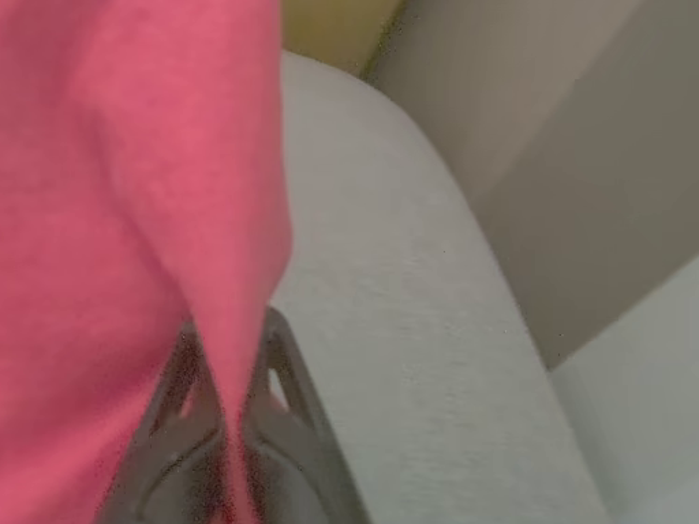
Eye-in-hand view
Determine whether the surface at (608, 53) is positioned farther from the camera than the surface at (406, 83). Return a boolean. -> False
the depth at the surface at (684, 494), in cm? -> 58
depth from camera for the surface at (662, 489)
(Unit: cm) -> 59
